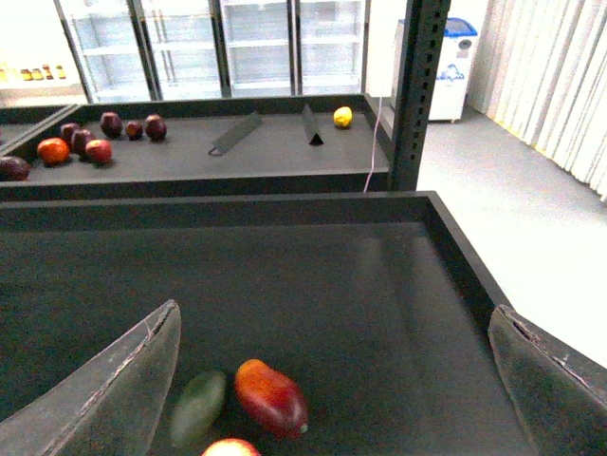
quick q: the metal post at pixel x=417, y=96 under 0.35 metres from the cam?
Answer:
no
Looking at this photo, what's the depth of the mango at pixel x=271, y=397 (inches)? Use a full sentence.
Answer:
The mango at pixel x=271, y=397 lies at roughly 18.1 inches from the camera.
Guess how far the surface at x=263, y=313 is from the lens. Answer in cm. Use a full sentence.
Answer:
From the lens, the surface at x=263, y=313 is about 64.6 centimetres away.
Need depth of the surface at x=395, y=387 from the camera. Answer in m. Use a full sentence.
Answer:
In this image, the depth of the surface at x=395, y=387 is roughly 0.525 metres.
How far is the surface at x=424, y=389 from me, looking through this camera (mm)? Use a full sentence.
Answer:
The distance between the lens and the surface at x=424, y=389 is 522 millimetres.
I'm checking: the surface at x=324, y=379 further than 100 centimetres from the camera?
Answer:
no
